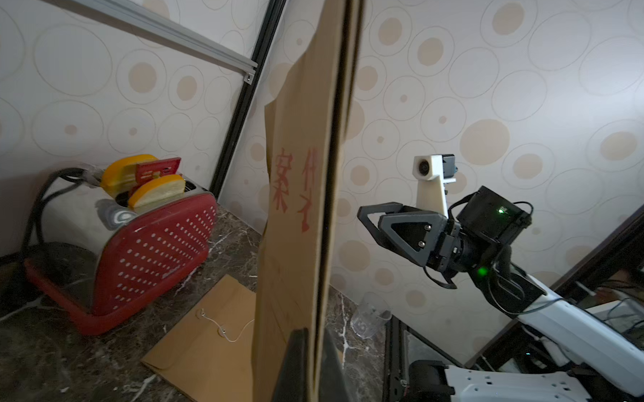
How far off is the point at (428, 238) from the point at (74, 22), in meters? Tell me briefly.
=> Best guess: 0.592 metres.
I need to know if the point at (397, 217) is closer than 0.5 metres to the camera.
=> Yes.
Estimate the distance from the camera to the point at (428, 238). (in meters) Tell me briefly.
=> The camera is 0.308 metres from the point at (428, 238).
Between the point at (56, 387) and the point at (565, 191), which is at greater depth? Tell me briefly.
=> I'd go with the point at (565, 191).
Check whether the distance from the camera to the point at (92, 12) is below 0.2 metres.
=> No.
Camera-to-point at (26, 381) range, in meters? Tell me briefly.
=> About 0.288 metres from the camera.
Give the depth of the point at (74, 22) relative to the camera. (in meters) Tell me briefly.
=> I'd estimate 0.352 metres.
